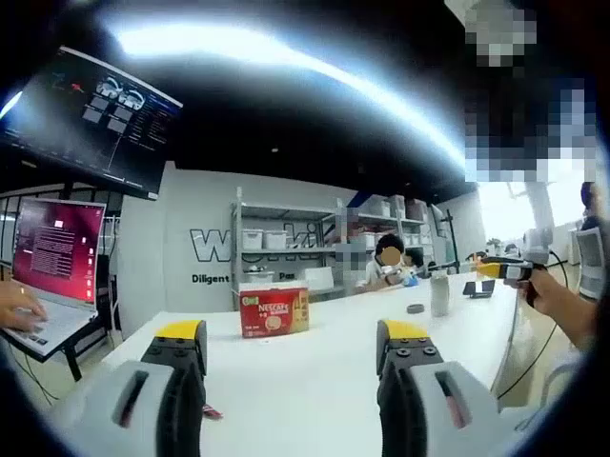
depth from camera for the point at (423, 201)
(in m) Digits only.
4.75
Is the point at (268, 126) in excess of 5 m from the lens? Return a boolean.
false
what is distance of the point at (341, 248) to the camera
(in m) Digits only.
2.80
